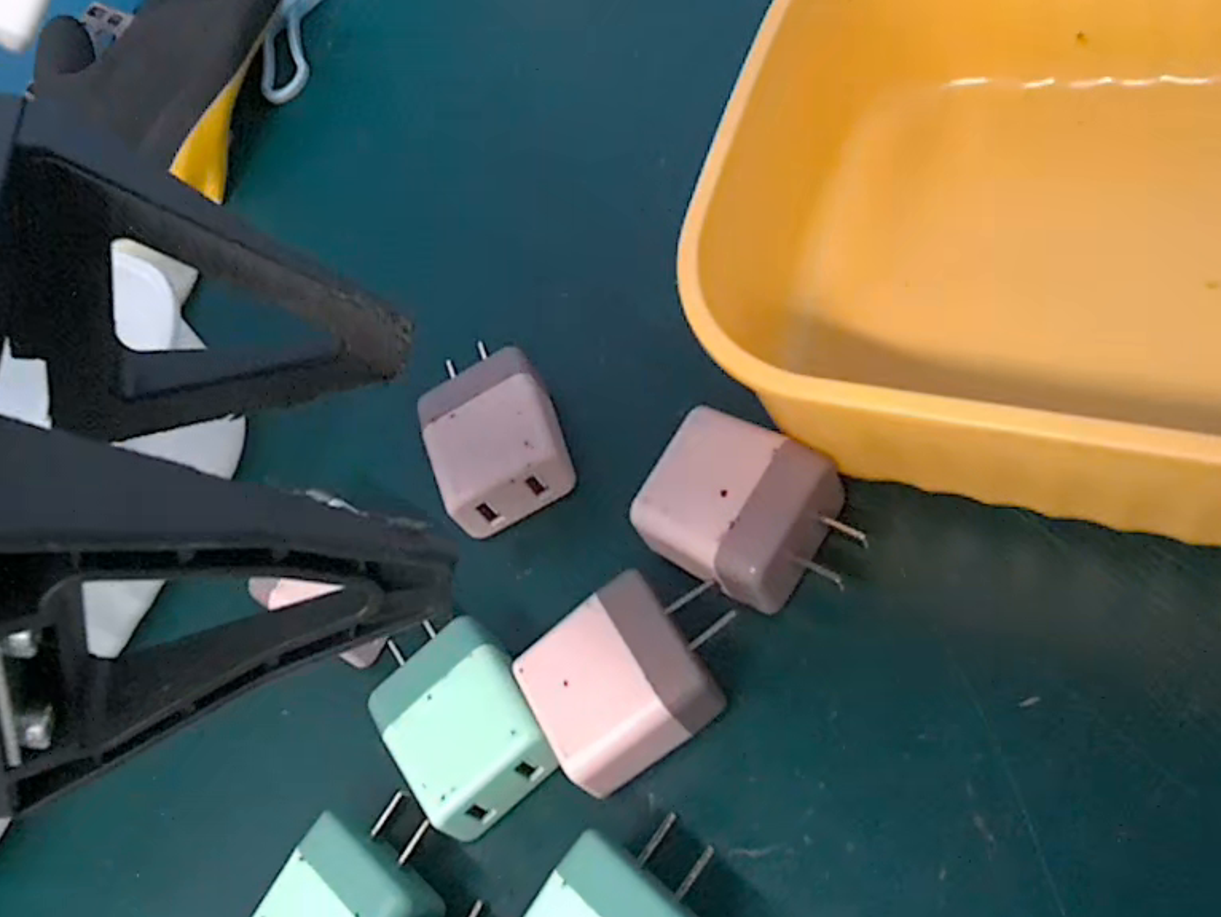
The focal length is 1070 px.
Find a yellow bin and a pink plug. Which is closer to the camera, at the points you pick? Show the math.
Yellow bin: at (1159, 118), depth: about 32.0 cm
Pink plug: at (617, 689), depth: about 28.9 cm
Comparison: 28.9 < 32.0
Closer: pink plug
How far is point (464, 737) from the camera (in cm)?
30.7
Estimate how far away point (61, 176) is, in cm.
18.4
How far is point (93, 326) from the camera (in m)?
0.20
